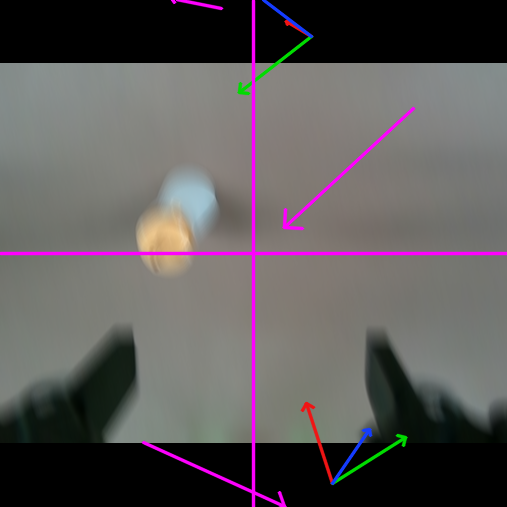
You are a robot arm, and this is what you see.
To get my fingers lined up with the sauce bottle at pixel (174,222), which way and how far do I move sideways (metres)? left: 0.091
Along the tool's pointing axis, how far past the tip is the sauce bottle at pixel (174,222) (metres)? 0.228
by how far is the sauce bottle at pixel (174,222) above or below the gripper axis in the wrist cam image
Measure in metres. up: 0.014
